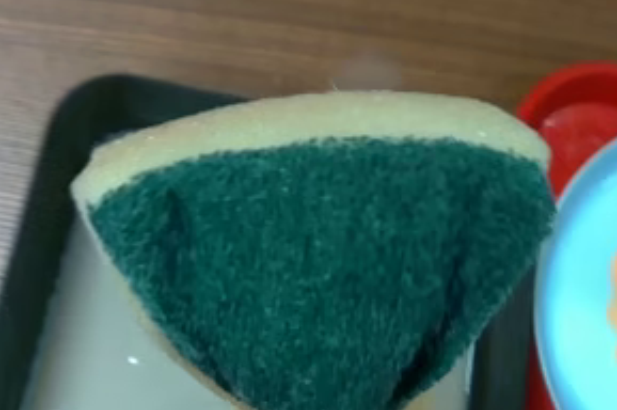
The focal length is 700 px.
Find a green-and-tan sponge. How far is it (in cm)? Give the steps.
Pixel: (321, 225)
Endpoints: (183, 359), (445, 98)
Span in pixels = sqrt((445 - 183)^2 + (359 - 98)^2) = 370 px
Actual span: about 4.1 cm
Distance = focal length * actual span / span in pixels = 700 * 4.1 / 370 = 7.8 cm
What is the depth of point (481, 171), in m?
0.075
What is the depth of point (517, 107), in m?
0.324
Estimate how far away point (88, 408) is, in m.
0.261
